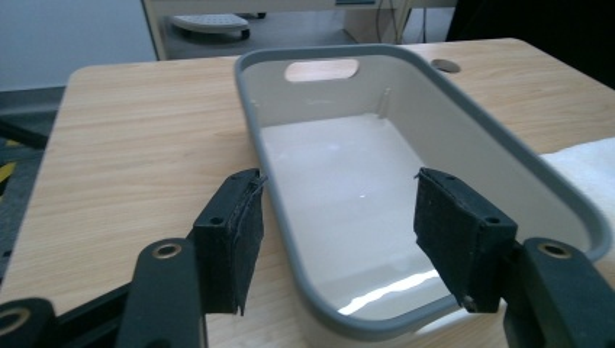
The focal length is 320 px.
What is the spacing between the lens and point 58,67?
3.889 feet

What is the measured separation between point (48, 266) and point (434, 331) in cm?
28.7

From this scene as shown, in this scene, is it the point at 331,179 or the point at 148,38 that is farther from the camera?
the point at 148,38

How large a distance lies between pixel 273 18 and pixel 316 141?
2.031 meters

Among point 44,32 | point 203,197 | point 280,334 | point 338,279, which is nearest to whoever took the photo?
point 280,334

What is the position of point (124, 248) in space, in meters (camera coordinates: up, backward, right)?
(-0.060, -0.250, -0.147)

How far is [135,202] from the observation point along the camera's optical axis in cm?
28.2

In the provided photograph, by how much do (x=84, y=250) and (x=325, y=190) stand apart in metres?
0.206

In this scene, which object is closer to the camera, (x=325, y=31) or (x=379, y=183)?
(x=379, y=183)

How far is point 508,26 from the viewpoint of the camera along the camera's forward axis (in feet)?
4.107

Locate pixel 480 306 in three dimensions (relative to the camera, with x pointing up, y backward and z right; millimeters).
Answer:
(-32, -75, 41)

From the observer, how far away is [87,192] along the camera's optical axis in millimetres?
285

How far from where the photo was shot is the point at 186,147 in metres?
0.337

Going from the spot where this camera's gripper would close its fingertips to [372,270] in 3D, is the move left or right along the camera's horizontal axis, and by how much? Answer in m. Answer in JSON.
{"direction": "right", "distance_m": 0.042}

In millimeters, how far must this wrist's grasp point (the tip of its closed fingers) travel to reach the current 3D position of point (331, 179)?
202

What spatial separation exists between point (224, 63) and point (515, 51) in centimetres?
54.3

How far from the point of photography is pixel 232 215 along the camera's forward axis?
7.4 cm

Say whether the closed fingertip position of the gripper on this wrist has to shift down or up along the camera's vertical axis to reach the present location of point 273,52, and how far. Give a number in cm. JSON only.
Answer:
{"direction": "up", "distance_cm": 12.7}

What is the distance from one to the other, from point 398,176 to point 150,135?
0.889 feet

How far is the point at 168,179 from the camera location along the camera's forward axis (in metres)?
0.304

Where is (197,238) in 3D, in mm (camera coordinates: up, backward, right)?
(-14, -69, -24)

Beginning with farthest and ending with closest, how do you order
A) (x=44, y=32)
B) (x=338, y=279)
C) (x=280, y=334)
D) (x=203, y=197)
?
(x=44, y=32) > (x=203, y=197) > (x=338, y=279) > (x=280, y=334)

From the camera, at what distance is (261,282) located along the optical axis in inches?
9.55

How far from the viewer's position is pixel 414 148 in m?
0.351

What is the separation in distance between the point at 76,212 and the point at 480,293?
0.310m

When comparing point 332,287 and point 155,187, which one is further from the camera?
point 155,187

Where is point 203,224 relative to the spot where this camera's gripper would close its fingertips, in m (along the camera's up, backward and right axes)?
(-0.004, 0.044, -0.033)
